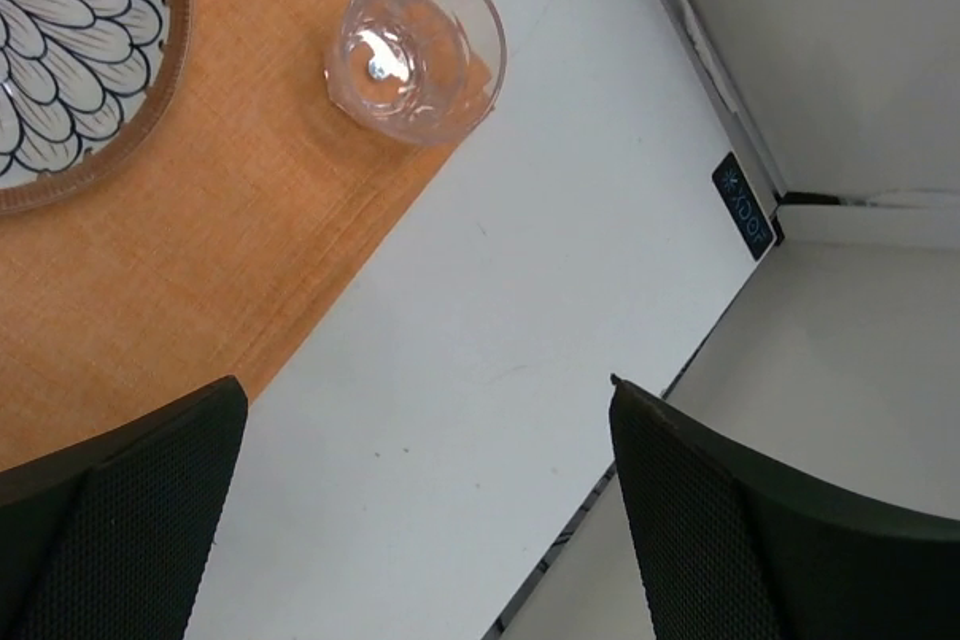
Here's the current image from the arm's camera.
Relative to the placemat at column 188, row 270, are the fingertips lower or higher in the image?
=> Lower
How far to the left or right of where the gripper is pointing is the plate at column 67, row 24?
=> Left by 17.8 cm
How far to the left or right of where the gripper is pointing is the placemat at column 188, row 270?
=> Left by 14.0 cm
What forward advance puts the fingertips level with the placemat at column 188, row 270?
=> 15.6 cm
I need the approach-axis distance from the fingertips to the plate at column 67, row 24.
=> 21.2 cm
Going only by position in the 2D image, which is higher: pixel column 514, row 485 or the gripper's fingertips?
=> The gripper's fingertips
